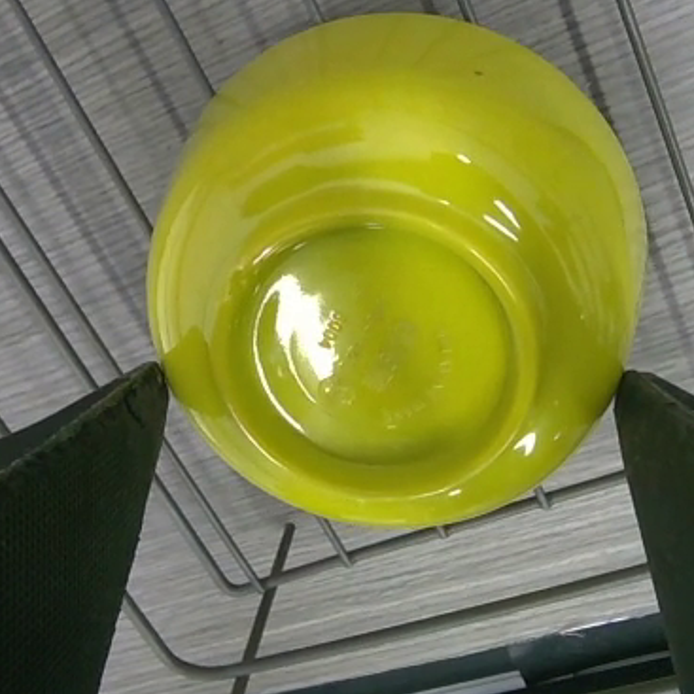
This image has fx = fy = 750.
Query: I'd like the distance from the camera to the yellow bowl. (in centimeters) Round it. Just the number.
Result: 13
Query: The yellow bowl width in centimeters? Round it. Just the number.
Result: 9
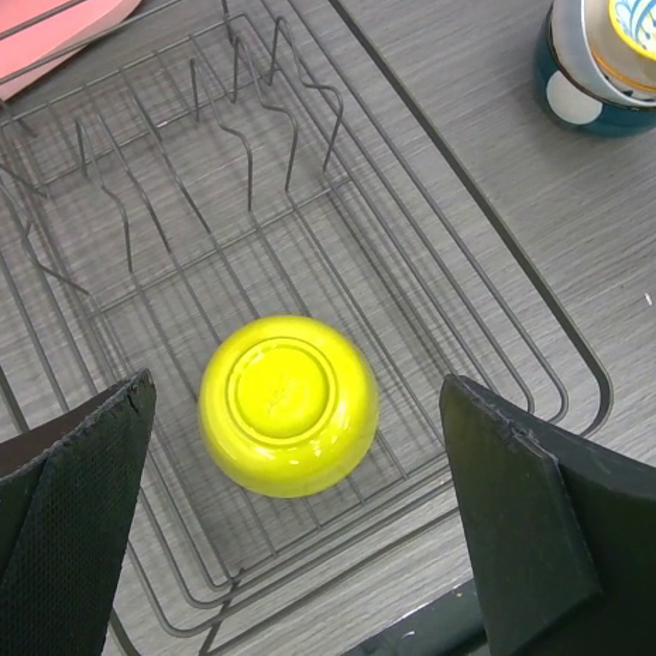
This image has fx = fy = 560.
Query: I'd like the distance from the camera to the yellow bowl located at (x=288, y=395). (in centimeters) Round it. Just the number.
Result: 30
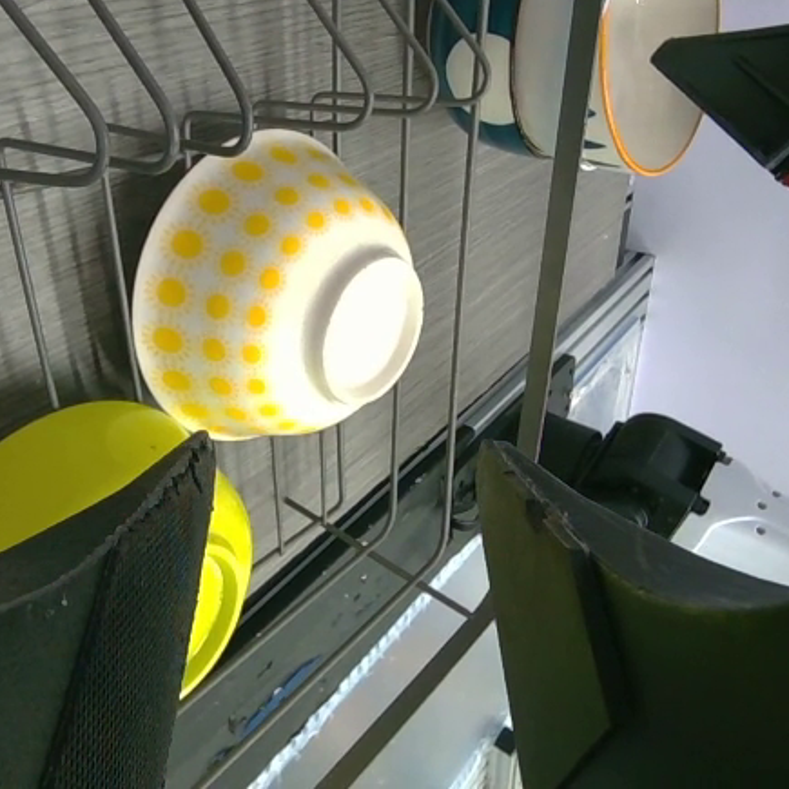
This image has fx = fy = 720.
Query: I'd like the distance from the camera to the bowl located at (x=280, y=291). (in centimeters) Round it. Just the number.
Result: 22
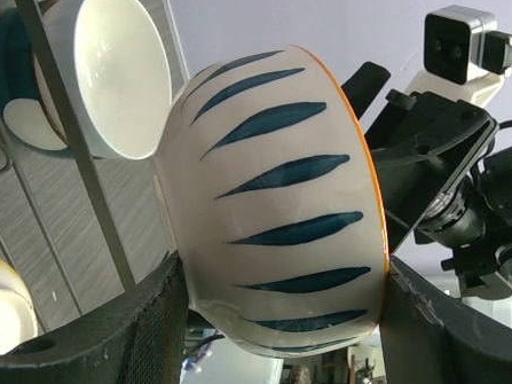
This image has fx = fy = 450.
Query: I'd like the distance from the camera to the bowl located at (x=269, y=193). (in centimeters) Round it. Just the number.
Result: 12
